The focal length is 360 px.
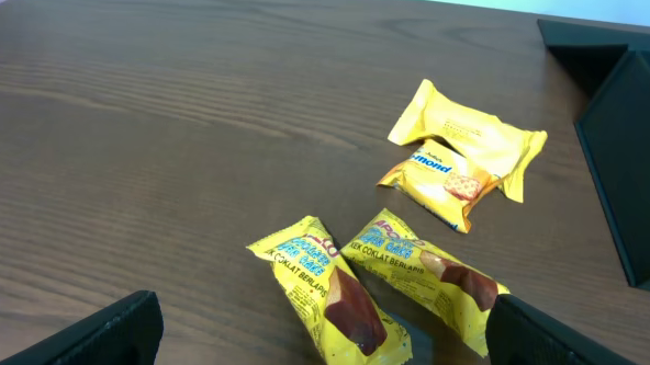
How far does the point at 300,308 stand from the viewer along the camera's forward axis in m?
0.200

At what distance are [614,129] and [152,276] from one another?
0.370 metres

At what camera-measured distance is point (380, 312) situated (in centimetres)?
19.0

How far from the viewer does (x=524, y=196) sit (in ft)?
0.941

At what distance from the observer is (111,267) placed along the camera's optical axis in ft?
0.760

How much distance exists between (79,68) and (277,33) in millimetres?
228

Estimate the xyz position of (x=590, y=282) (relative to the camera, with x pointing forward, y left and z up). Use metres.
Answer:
(0.239, -0.178, -0.067)

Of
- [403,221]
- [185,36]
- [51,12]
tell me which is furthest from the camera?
[51,12]

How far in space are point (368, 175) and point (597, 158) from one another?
7.89 inches

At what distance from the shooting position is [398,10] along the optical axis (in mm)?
511

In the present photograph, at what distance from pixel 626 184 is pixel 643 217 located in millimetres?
34

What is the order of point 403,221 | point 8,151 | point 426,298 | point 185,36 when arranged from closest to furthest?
point 426,298 → point 403,221 → point 8,151 → point 185,36

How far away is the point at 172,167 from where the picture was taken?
0.963ft

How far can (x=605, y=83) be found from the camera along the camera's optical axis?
12.50 inches

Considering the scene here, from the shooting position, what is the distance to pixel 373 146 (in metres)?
0.319

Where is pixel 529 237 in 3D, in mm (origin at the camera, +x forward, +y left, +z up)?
(261, -150, -40)

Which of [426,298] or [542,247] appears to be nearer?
[426,298]

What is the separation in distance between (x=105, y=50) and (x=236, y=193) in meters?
0.282

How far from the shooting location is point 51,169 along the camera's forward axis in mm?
286

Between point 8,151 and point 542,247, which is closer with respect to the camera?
point 542,247

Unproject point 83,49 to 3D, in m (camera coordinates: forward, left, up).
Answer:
(0.412, 0.282, 0.155)

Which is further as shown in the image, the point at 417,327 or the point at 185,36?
the point at 185,36

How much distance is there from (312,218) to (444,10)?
427 millimetres
